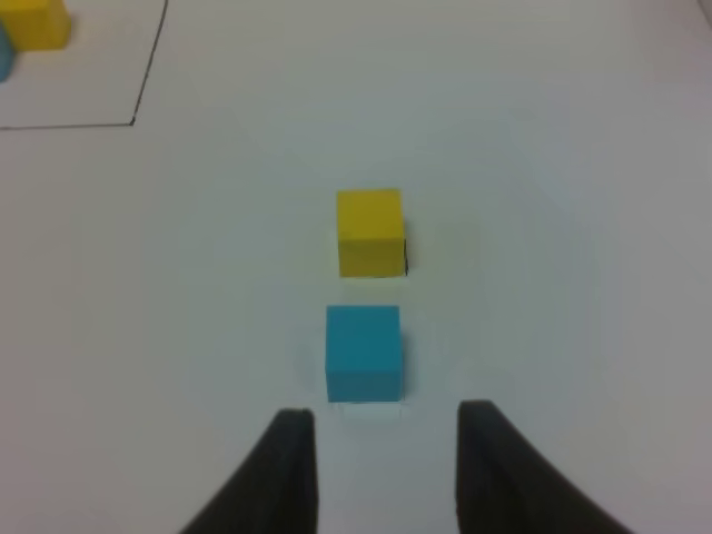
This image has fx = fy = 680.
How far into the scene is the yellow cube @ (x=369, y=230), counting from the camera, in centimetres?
41
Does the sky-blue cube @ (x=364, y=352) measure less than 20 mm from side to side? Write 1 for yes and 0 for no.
0
